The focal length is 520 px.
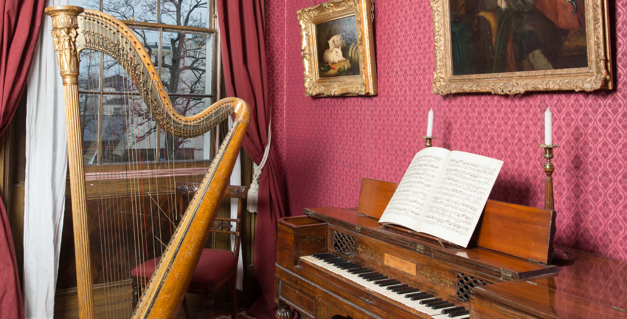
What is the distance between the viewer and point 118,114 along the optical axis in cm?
309

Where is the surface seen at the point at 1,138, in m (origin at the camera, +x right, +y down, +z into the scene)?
(-1.69, -0.11, 2.79)

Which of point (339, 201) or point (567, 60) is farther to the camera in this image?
point (339, 201)

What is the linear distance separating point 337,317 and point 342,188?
76 cm

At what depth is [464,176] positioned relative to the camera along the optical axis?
1.84 meters

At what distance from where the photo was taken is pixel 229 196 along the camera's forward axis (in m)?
3.17

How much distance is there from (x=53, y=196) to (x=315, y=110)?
5.26 feet

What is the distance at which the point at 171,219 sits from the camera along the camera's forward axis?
3297 mm

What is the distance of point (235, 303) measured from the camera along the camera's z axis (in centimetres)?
313

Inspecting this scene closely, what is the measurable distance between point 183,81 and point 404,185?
188cm

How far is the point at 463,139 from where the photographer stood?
230 cm

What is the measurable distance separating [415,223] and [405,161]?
0.67m

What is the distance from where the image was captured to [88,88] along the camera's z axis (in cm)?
287

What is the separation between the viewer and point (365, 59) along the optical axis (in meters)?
2.74

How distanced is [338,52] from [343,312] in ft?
4.96

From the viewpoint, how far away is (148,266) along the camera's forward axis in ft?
9.17

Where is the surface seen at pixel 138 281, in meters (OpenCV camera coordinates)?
(-0.94, 0.65, 2.78)

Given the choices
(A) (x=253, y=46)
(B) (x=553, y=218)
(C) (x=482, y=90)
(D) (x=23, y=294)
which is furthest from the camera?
(A) (x=253, y=46)

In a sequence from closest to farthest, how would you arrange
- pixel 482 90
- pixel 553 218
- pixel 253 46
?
pixel 553 218
pixel 482 90
pixel 253 46

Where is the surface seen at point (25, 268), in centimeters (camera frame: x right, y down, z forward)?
(-158, 60, 283)

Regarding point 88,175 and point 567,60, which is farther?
point 88,175

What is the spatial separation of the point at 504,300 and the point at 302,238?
46.8 inches
